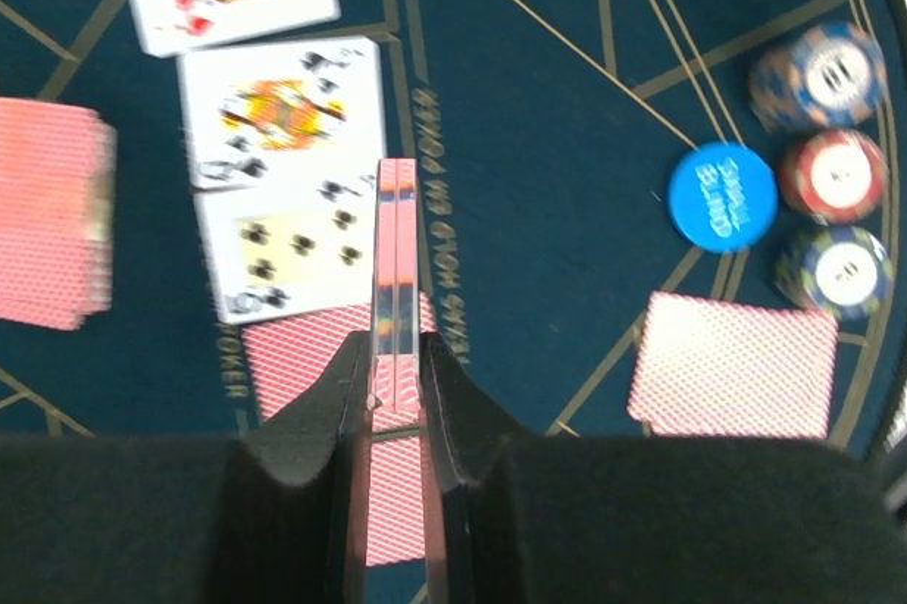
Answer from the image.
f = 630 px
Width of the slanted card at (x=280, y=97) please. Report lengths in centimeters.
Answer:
6.1
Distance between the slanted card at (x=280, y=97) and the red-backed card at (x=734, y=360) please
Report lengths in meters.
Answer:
0.254
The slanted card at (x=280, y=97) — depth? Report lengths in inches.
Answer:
11.5
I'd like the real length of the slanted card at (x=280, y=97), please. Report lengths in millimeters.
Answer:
91
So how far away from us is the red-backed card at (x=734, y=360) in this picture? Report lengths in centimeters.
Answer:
31.0
